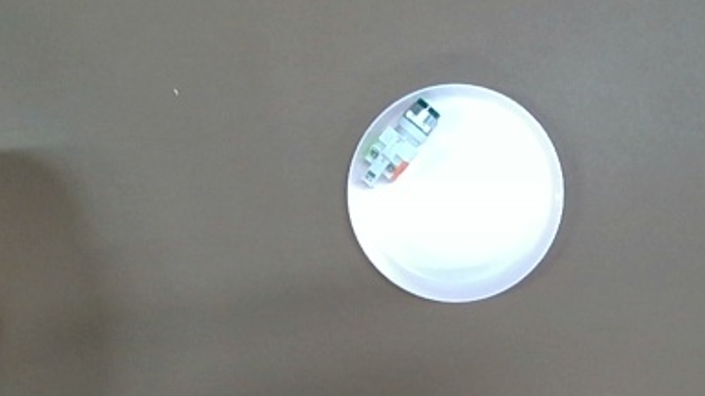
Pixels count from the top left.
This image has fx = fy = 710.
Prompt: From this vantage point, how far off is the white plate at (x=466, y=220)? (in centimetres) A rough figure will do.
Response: 62

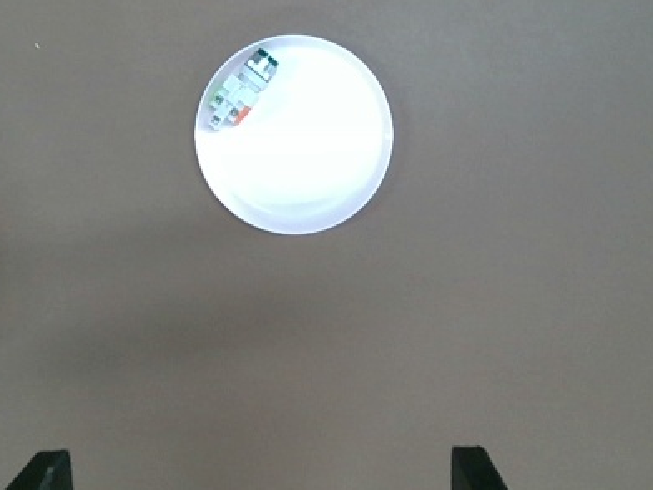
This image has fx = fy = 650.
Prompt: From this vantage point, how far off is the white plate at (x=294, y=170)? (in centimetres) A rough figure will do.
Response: 62

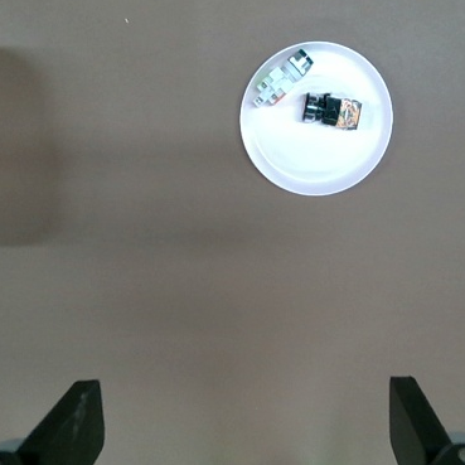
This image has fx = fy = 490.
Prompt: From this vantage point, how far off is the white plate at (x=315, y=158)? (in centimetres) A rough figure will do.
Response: 62

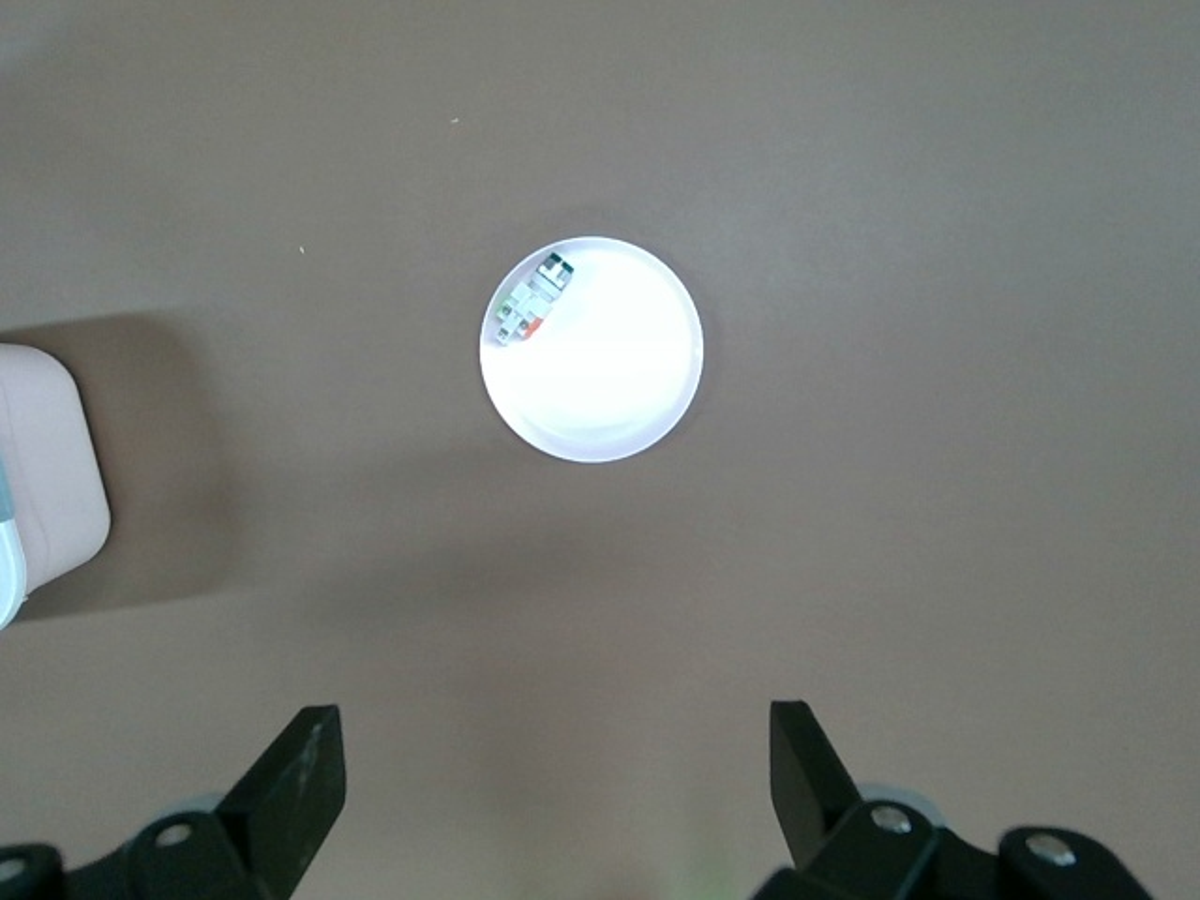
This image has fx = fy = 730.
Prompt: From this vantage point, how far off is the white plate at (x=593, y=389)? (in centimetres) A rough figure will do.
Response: 62

